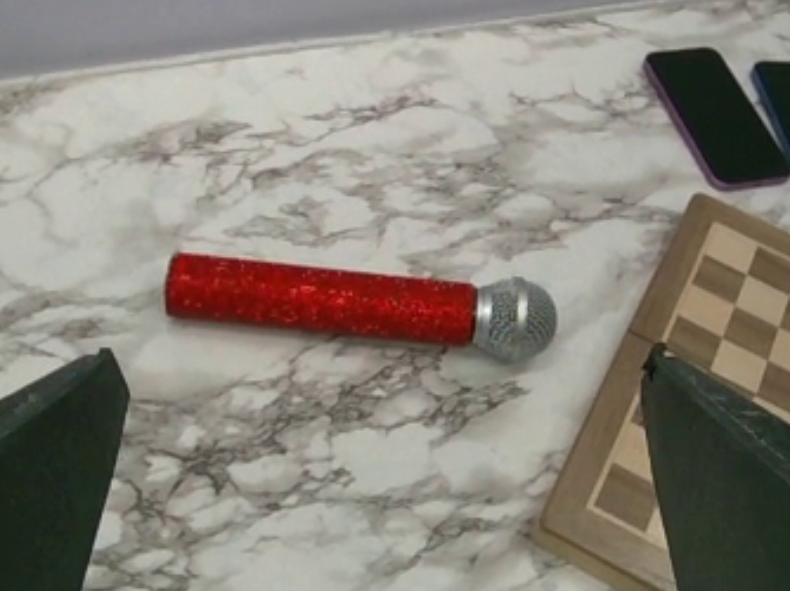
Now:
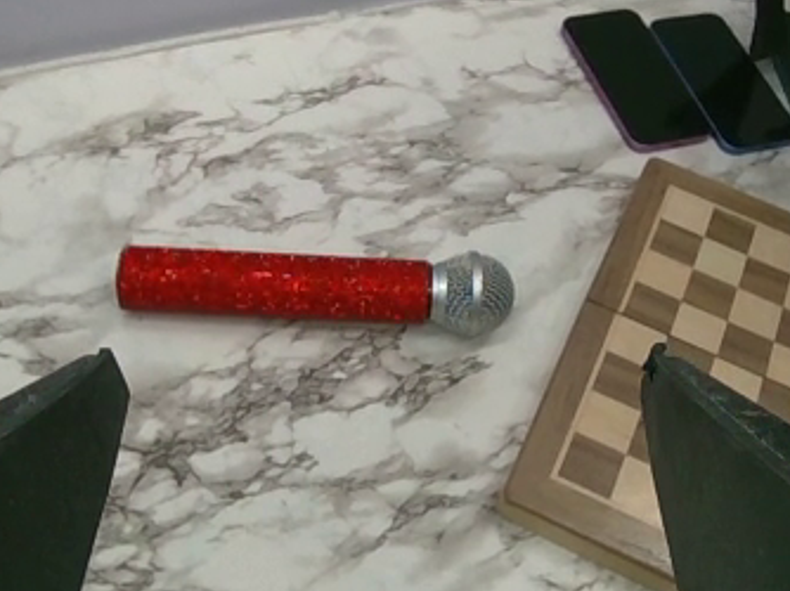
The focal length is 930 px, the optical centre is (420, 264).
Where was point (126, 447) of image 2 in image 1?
[164, 453]
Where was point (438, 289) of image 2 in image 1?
[483, 313]
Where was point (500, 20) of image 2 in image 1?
[549, 47]
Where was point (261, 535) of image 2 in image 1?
[296, 548]
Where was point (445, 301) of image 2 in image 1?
[489, 325]
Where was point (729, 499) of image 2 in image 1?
on the gripper
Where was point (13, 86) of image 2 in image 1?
[69, 88]
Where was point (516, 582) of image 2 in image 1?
out of view
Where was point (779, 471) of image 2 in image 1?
on the gripper
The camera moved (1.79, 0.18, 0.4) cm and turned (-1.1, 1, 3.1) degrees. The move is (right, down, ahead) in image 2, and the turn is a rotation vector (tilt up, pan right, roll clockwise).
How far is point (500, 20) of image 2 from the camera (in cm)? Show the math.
In image 1: (549, 47)
Lens distortion: small
With the camera's turn undone = (549, 47) rotated by (1.1, -1, -3.1) degrees = (521, 22)
Shift in x = 521 - 500 = 21 px
Pixels from centre = 521 - 420 = 101 px
Depth = (focal length * move right - pixels from centre * move ahead) / shift = (930 * 1.79 - 101 * 0.4) / 21 = (1664.7 - 40.4) / 21 = 1624.3 / 21 = 77.3 cm
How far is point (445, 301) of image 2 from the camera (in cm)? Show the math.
In image 1: (489, 325)
Lens distortion: small
With the camera's turn undone = (489, 325) rotated by (1.1, -1, -3.1) degrees = (475, 304)
Shift in x = 475 - 445 = 30 px
Pixels from centre = 475 - 420 = 55 px
Depth = (focal length * move right - pixels from centre * move ahead) / shift = (930 * 1.79 - 55 * 0.4) / 30 = (1664.7 - 22) / 30 = 1642.7 / 30 = 54.8 cm
